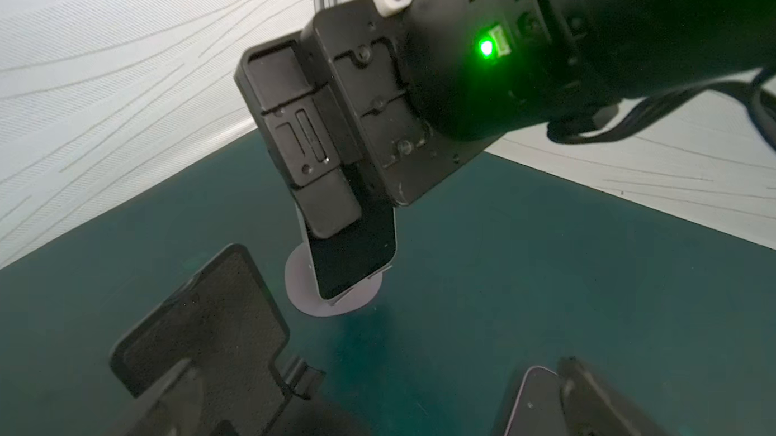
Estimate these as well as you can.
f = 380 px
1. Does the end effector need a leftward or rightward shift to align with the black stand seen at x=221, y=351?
Going by the photo, left.
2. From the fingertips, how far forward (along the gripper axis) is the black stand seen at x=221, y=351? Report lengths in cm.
6.1 cm in the pointing direction.
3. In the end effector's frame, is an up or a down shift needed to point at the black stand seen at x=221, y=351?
It's down in the gripper's frame.
